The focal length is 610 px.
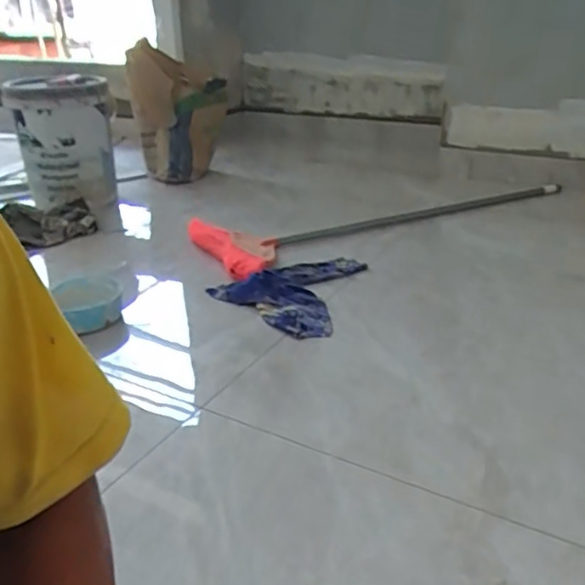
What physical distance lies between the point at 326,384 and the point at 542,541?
1.419ft

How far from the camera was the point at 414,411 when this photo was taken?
0.981 m

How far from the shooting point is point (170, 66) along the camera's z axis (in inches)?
91.93

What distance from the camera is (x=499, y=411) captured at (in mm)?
956

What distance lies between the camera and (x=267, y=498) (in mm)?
800

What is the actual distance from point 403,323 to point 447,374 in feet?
0.667

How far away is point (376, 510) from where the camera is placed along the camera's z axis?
771 millimetres

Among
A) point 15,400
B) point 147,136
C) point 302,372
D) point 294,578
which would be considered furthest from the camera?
point 147,136

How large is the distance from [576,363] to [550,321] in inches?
6.26

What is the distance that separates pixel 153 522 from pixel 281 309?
610 millimetres

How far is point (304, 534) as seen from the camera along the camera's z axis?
2.436 feet

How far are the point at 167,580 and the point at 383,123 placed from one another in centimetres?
238.8

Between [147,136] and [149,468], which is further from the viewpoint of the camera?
[147,136]

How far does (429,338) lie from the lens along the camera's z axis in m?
1.163

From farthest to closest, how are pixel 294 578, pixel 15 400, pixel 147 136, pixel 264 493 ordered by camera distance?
pixel 147 136 > pixel 264 493 > pixel 294 578 > pixel 15 400

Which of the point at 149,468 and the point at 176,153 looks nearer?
the point at 149,468

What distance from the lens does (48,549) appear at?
1.122 feet

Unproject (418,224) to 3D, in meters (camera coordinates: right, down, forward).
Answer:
(0.367, -0.199, 1.766)

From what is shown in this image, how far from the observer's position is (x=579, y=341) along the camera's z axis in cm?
116.2

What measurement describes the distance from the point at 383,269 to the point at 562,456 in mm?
708

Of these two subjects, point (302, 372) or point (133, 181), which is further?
point (133, 181)

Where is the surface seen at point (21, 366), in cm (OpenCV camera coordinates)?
(-13.1, 3.6, 29.5)

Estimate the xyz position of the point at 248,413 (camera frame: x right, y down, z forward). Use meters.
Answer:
(-0.071, 0.195, 0.980)
